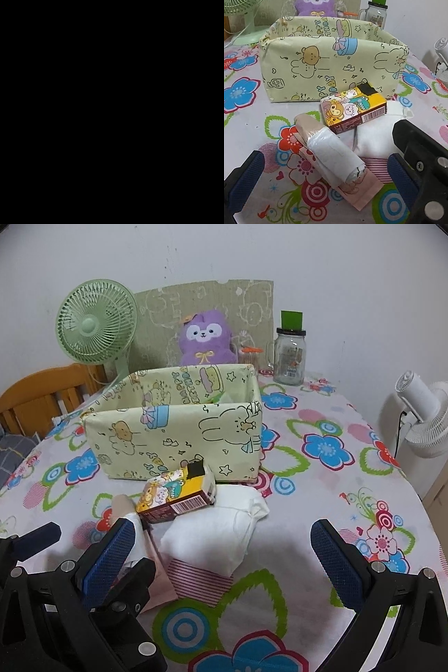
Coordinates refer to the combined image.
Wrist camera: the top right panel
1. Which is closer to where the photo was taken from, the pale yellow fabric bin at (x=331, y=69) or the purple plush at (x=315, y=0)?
pale yellow fabric bin
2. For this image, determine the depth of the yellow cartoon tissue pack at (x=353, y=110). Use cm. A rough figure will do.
17
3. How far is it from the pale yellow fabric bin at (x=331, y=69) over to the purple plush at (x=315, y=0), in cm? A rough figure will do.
39
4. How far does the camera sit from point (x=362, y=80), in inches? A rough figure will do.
8
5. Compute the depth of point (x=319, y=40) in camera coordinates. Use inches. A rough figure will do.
6
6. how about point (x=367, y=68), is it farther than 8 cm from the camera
Yep
